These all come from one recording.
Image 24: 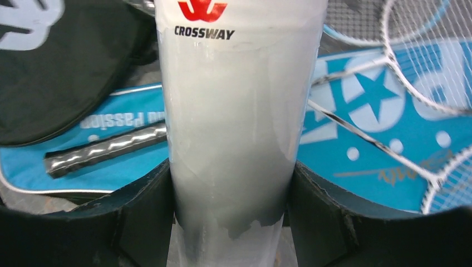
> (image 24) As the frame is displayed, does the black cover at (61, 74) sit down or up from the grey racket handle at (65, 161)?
up
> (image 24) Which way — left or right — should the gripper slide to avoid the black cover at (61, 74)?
right
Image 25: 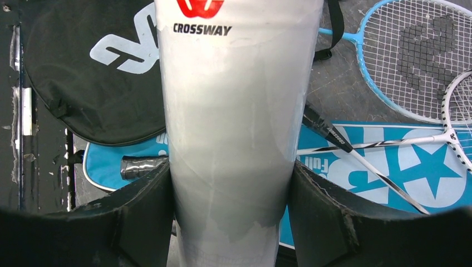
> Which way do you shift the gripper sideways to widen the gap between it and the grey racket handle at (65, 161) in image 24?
right
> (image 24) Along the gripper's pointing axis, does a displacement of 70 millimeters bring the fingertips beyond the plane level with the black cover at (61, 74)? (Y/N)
N.
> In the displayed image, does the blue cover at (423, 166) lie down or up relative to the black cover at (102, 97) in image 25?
down
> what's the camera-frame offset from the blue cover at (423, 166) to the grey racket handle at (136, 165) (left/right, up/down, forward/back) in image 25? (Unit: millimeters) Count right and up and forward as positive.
(-361, 5, -21)
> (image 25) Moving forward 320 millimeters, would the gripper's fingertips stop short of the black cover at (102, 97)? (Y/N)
N.
